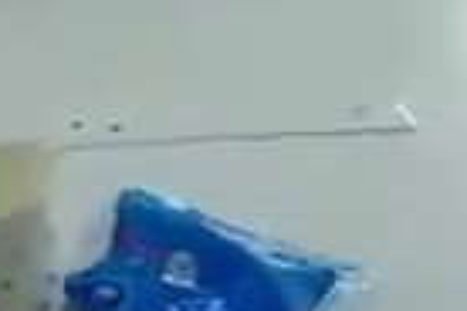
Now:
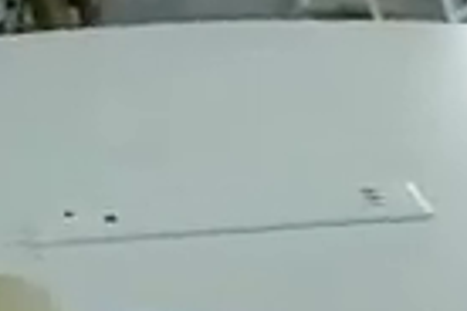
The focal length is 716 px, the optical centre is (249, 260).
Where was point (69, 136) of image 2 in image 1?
[80, 65]
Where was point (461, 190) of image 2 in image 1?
[447, 111]
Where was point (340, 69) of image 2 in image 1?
[341, 11]
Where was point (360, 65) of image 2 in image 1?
[361, 9]
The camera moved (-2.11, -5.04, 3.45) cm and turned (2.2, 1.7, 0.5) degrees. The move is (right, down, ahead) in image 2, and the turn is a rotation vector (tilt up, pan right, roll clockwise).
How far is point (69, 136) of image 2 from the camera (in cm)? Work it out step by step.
Same point in image 1: (80, 65)
Lens distortion: too large to triangulate
Depth ≈ 64.1 cm
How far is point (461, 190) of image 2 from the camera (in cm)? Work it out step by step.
Same point in image 1: (447, 111)
Lens distortion: too large to triangulate
Depth ≈ 56.3 cm
